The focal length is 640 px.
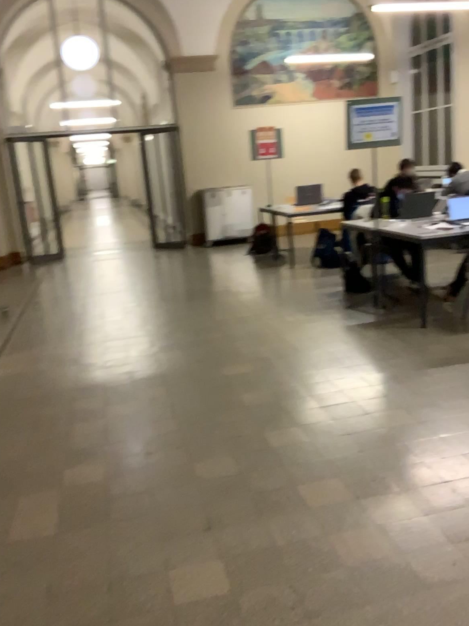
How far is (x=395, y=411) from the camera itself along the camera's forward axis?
137 inches

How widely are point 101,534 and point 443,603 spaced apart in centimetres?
130

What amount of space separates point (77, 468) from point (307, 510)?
3.97 ft

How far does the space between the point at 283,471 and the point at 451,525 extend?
2.65ft

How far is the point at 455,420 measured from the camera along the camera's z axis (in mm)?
3280

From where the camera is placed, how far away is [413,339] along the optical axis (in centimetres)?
472

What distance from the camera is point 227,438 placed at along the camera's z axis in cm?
335

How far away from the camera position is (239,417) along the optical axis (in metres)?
3.61

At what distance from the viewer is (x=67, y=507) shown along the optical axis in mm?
2784

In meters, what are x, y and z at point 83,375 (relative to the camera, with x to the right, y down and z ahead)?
(-1.07, 0.44, 4.58)

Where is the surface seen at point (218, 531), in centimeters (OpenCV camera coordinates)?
(-6, 84, 249)

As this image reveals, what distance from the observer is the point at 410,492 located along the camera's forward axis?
8.64 feet

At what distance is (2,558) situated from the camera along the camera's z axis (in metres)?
2.46

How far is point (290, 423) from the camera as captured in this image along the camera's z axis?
3466mm

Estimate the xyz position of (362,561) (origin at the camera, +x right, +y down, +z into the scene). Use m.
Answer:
(0.44, 0.86, 2.22)
